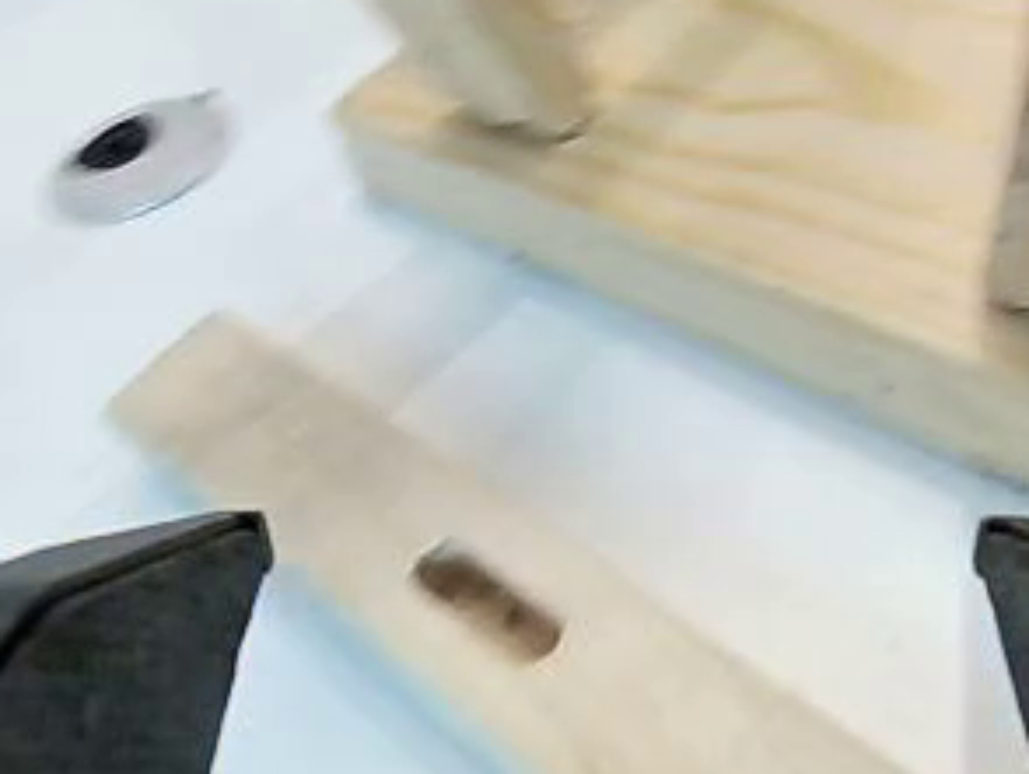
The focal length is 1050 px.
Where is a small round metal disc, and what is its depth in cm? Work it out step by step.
Position in the image: (162, 148)
Opposite edges: (57, 203), (222, 120)
Size in the image = sqrt((222 - 57)**2 + (203 - 120)**2) = 185 px
Physical size ~ 5.5 cm
Distance from the camera = focal length * physical size / size in the image = 1050 * 5.5 / 185 = 31.2 cm
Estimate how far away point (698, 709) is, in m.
0.15
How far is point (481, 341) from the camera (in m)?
0.23
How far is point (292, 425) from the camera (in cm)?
21.4
